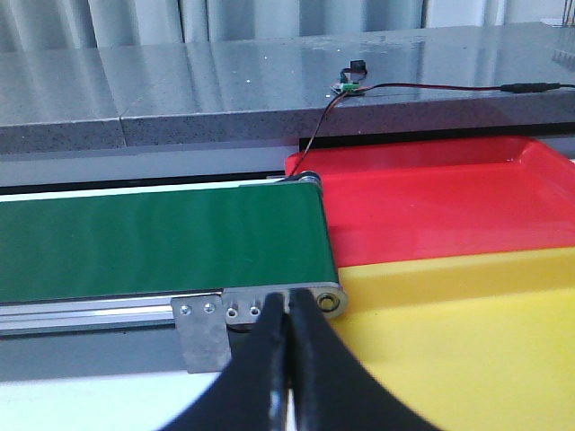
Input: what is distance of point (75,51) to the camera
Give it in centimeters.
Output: That's 101.8 centimetres.
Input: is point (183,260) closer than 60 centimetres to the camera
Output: Yes.
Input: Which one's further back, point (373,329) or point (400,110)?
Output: Probably point (400,110).
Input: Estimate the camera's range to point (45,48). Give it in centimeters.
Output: Somewhere near 112.4 centimetres.
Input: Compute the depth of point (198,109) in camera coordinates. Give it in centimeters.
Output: 56.3 centimetres from the camera.
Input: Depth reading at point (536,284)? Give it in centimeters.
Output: Maybe 36.6 centimetres.
